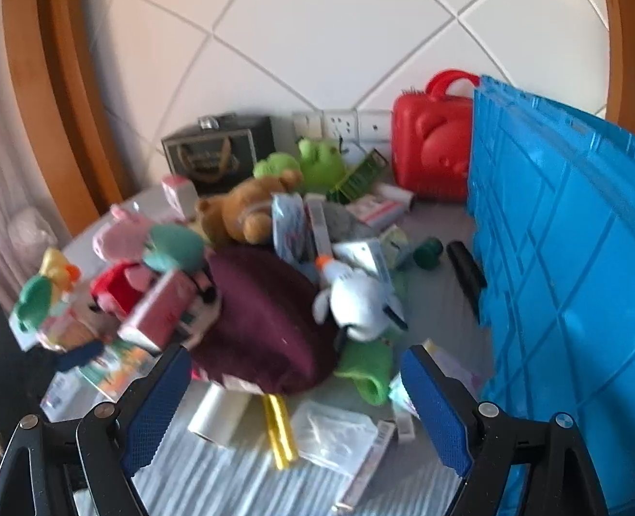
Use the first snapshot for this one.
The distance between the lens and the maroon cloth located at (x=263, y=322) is 12.5 in.
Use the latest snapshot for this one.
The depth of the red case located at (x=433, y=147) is 20.8 in.
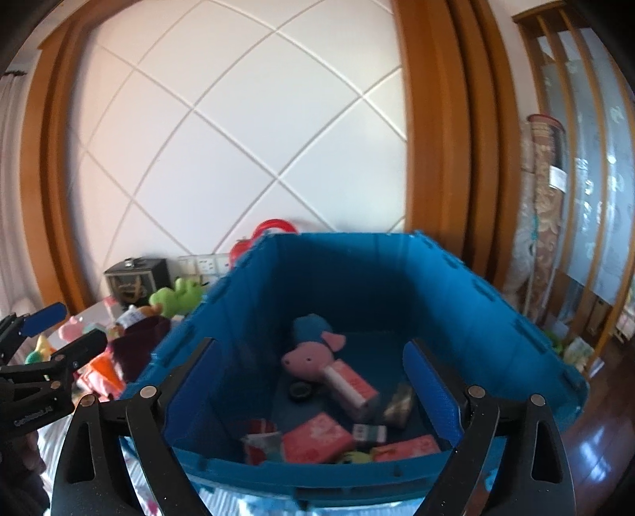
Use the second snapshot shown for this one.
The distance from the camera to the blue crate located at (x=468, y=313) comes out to 12.4 in.
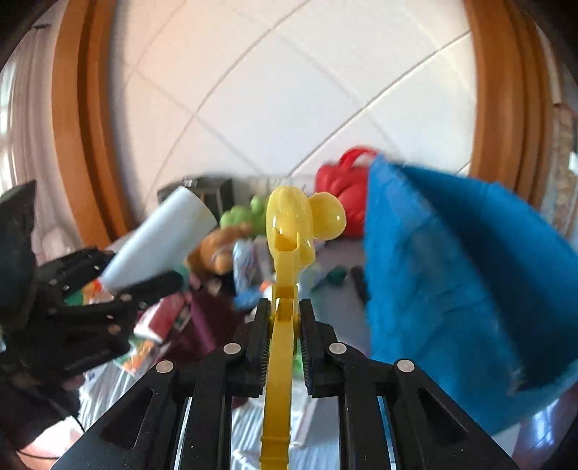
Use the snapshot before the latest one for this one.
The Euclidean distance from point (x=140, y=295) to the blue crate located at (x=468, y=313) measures 39.6 in.
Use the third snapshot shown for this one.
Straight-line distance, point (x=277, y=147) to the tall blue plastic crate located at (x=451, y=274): 27.4 in.
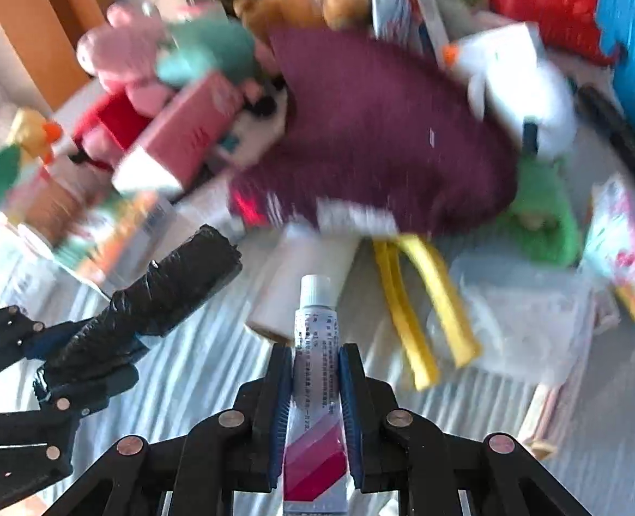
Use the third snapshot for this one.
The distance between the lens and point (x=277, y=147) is 28.1 in.
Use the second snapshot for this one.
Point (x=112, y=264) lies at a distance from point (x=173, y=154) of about 23.1 in.
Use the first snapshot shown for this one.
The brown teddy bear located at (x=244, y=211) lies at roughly 16.0 in from the camera.
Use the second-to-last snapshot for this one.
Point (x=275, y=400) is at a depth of 2.7 in.
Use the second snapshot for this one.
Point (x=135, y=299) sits 30.1 in from the camera.
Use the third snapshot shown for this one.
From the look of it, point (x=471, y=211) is 18.3 in from the camera.
